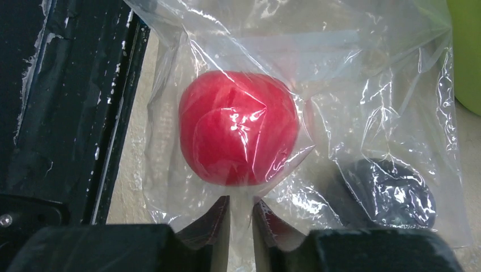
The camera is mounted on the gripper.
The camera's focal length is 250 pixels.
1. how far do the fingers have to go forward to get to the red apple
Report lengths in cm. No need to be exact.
2 centimeters
